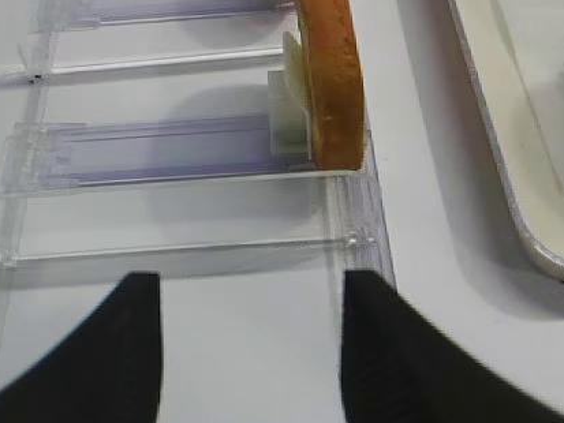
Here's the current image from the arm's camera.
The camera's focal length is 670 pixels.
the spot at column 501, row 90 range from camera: 323 mm.
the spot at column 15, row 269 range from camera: 296 mm.
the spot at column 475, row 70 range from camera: 319 mm.
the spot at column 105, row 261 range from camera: 298 mm.
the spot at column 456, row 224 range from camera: 302 mm.
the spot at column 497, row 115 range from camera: 316 mm.
